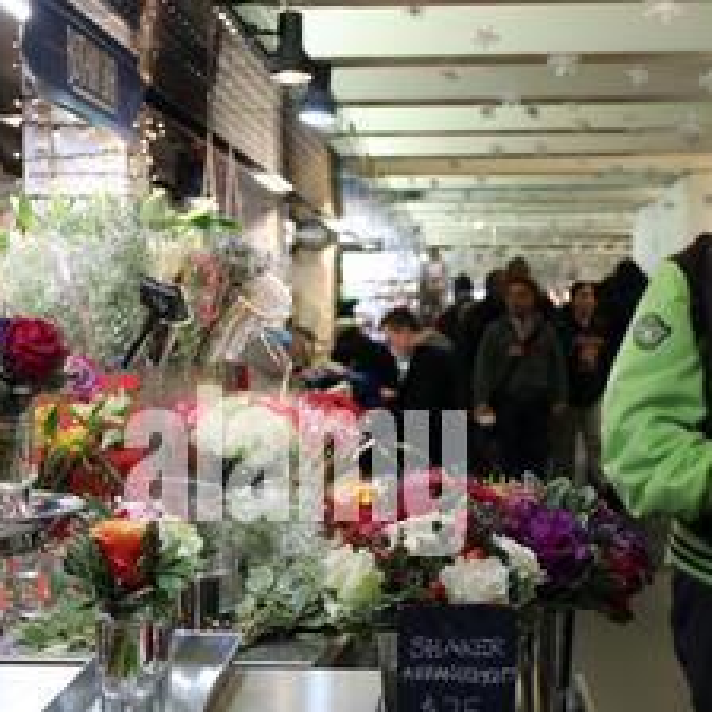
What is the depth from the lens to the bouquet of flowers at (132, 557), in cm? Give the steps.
Edge pixels: (62, 562), (202, 562)
Real size across the view ≈ 16.5 cm
Size in pixels = 202 - 62 = 140 px
Focal length ≈ 1620 px
Distance from the camera = focal length * real size / size in pixels = 1620 * 16.5 / 140 = 190.9 cm
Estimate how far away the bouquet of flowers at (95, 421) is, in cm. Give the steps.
Edge pixels: (82, 358), (82, 497)
Real size across the view ≈ 27.6 cm
Size in pixels = 497 - 358 = 139 px
Distance from the camera = focal length * real size / size in pixels = 1620 * 27.6 / 139 = 321.7 cm
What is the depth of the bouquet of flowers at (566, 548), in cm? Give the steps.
Edge pixels: (498, 530), (646, 530)
Real size across the view ≈ 17.6 cm
Size in pixels = 646 - 498 = 148 px
Distance from the camera = focal length * real size / size in pixels = 1620 * 17.6 / 148 = 192.6 cm
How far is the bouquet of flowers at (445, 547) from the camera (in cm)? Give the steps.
Edge pixels: (319, 589), (539, 558)
Real size across the view ≈ 26.5 cm
Size in pixels = sqrt((539 - 319)^2 + (589 - 558)^2) = 222 px
Distance from the camera = focal length * real size / size in pixels = 1620 * 26.5 / 222 = 193.4 cm
